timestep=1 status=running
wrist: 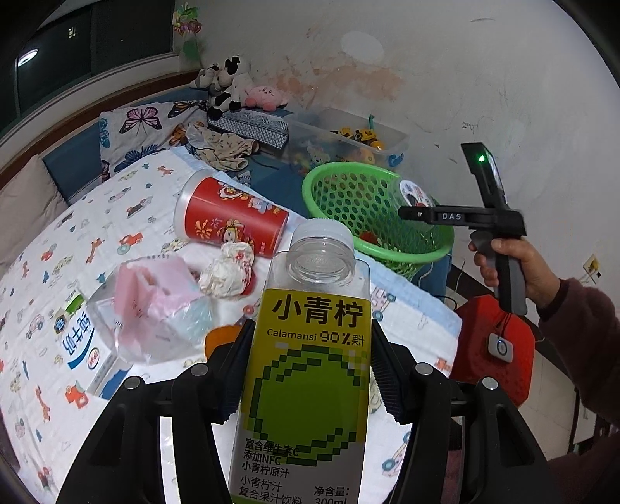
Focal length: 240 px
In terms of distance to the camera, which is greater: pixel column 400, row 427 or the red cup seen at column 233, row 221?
red cup seen at column 233, row 221
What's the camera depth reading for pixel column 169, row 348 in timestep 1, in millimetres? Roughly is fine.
173
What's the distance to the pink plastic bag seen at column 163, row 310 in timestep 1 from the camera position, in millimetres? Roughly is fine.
193
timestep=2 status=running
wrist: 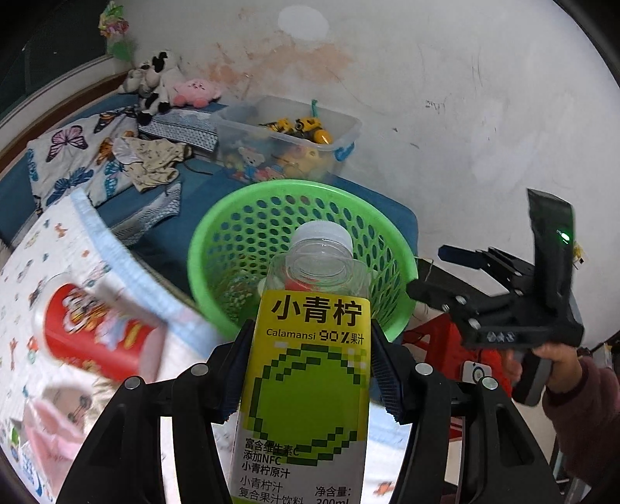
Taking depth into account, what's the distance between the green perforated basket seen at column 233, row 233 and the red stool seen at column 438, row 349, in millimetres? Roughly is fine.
504
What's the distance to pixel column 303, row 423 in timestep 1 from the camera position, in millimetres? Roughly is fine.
74
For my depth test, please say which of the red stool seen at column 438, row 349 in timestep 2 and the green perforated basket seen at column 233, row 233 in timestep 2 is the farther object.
red stool
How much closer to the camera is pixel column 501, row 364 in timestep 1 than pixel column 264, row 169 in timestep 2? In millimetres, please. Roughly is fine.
297
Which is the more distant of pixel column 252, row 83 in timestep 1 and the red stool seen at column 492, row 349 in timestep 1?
pixel column 252, row 83 in timestep 1
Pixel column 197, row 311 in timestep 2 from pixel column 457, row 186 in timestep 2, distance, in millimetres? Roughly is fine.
888
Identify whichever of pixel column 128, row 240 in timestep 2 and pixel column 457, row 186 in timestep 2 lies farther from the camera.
pixel column 457, row 186 in timestep 2
